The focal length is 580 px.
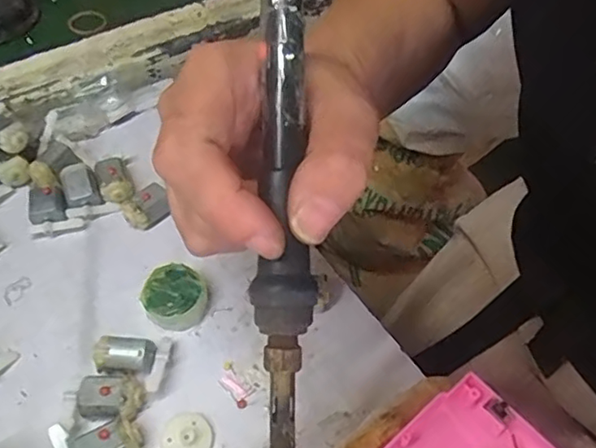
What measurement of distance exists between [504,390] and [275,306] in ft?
0.795

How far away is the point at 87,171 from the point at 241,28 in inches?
7.39

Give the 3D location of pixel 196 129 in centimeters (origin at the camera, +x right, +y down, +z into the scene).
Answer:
(-3.1, -2.8, 17.7)

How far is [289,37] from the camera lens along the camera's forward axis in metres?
0.195

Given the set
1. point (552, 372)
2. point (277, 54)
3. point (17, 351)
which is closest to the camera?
point (277, 54)

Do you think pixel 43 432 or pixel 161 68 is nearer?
pixel 43 432

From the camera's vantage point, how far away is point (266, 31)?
0.652 feet

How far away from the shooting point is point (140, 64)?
43.8cm

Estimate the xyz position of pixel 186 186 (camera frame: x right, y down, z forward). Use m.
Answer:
(-0.033, -0.011, 0.176)

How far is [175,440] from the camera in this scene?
26.7 centimetres

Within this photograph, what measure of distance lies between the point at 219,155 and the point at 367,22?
0.626 ft

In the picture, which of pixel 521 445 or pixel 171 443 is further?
pixel 171 443

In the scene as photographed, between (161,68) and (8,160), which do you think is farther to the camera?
(161,68)

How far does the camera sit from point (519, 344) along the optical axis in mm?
374

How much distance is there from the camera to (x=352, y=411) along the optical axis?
0.281 meters

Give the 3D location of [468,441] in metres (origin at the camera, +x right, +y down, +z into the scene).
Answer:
(0.070, 0.089, 0.234)

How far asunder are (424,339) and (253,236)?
263mm

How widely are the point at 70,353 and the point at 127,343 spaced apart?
38 mm

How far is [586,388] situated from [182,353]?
9.18 inches

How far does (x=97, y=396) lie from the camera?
0.887 ft

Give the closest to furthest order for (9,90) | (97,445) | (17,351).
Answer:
(97,445) → (17,351) → (9,90)

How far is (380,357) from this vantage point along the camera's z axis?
0.981 ft

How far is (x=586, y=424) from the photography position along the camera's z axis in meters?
0.334
